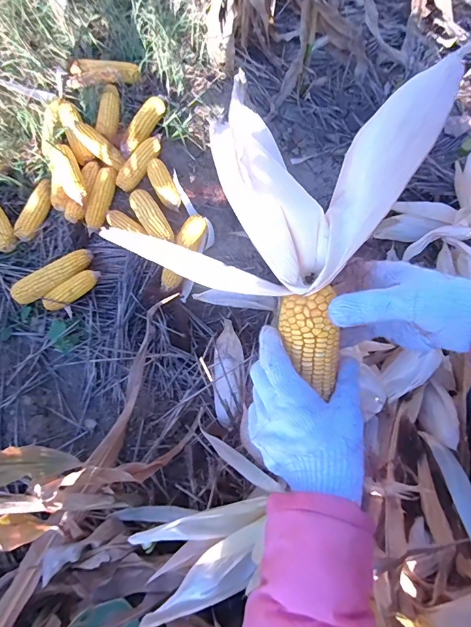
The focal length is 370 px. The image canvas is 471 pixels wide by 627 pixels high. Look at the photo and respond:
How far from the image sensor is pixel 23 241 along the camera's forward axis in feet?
3.10

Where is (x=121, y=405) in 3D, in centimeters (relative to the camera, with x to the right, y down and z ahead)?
(-24.1, 19.6, 79.2)

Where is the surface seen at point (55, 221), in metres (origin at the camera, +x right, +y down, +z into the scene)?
(-0.464, -0.238, 0.965)

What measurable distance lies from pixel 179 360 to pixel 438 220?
25.84 inches

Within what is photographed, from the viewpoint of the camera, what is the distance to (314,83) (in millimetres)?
1142

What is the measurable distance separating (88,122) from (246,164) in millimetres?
873

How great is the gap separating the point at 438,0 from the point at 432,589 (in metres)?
1.53

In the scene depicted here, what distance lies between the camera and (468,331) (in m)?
0.28

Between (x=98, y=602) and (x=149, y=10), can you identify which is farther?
(x=149, y=10)

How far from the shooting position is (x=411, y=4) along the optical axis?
1.21 m

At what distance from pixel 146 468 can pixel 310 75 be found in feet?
3.60

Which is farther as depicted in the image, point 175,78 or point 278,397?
point 175,78

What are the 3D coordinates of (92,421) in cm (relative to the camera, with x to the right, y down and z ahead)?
(-30.9, 23.3, 80.7)

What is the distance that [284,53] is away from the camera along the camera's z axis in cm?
117.3

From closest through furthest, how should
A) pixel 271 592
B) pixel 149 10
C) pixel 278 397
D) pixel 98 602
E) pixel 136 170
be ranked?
pixel 271 592 < pixel 278 397 < pixel 98 602 < pixel 136 170 < pixel 149 10

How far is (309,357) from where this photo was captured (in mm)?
315

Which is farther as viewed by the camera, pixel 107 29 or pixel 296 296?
pixel 107 29

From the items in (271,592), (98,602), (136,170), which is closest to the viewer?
(271,592)

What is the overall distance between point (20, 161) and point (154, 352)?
0.66m

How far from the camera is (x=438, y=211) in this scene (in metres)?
0.84

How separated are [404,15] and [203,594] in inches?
66.34

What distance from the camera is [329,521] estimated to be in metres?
0.26

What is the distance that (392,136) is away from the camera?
25.6cm
